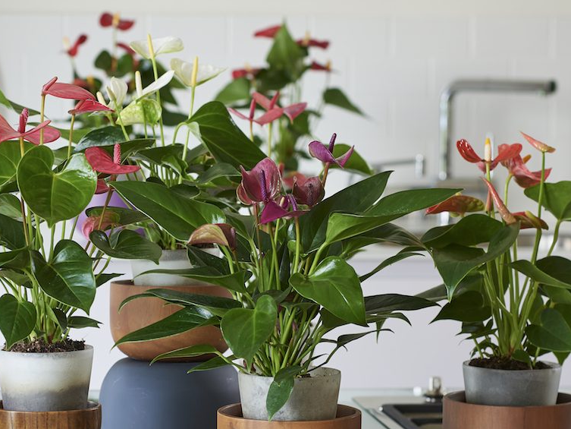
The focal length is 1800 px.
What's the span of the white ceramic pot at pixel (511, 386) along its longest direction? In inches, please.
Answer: It's 3.7in long.
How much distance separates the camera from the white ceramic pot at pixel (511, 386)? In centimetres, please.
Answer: I'd say 172.7cm.
